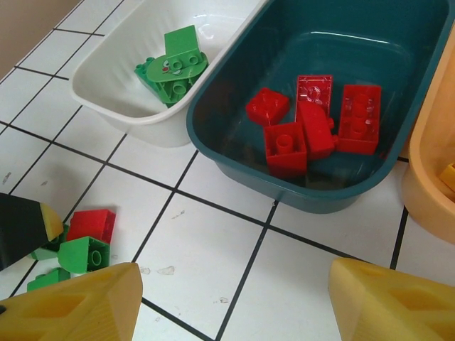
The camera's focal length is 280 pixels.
<question>Which direction, left or right as seen in the image, should the small green lego at (x=84, y=255) be nudged to get it farther from the red lego at (x=267, y=108)?</question>
<answer>Left.</answer>
<question>Which vertical line of a 3x3 composition grid lies farther from the small green lego at (x=84, y=255): left or right?</question>
<answer>Right.</answer>
